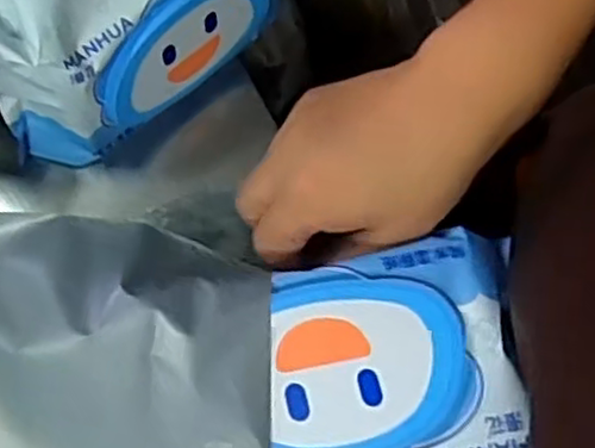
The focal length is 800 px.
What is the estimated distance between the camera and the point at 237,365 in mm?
327

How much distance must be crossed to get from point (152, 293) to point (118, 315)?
0.017 meters

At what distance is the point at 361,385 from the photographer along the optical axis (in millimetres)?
333

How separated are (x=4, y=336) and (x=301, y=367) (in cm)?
13.2

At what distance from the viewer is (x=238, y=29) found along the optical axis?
43.8cm

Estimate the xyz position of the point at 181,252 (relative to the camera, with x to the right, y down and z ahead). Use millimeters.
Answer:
(-54, 13, 370)

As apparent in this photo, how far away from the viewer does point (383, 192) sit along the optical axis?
362 mm

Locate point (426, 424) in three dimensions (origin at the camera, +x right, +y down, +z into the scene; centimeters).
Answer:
(4.8, 7.7, 33.2)

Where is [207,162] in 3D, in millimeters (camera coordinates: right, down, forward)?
(-52, -36, 461)

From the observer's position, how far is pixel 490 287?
1.175 feet

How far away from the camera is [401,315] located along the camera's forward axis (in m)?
0.342

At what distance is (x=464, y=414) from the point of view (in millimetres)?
336

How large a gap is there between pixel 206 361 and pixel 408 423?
82 mm

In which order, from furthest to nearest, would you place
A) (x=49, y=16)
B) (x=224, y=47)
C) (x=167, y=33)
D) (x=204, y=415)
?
(x=224, y=47)
(x=167, y=33)
(x=49, y=16)
(x=204, y=415)

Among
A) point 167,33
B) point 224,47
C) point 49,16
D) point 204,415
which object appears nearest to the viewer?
point 204,415

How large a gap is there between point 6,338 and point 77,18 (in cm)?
15.2

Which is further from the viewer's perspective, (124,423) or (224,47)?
(224,47)

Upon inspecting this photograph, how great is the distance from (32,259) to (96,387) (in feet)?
0.231

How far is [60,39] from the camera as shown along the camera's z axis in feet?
1.186

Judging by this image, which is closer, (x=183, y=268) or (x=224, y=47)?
(x=183, y=268)

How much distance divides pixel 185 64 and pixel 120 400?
18.4 cm

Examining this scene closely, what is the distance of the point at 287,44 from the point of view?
0.947 m
